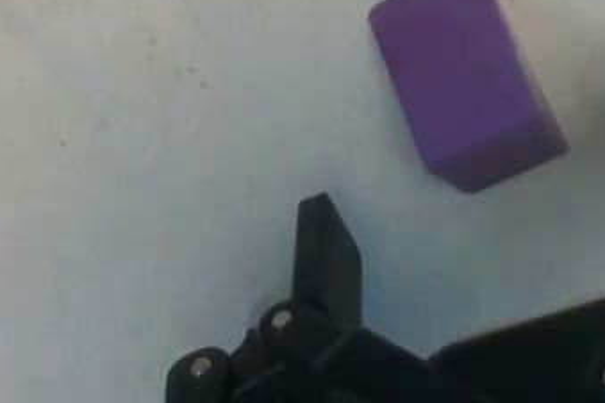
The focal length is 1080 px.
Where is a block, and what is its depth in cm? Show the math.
Pixel: (463, 74)
Edge pixels: (402, 108), (517, 52)
Apparent size = √((517 − 402)² + (108 − 52)²) = 128 px
True size ≈ 2.9 cm
Distance = focal length × true size / apparent size = 1080 × 2.9 / 128 = 24.5 cm
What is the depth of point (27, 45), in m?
0.264
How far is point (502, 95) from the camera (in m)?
0.242
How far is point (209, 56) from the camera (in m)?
0.265
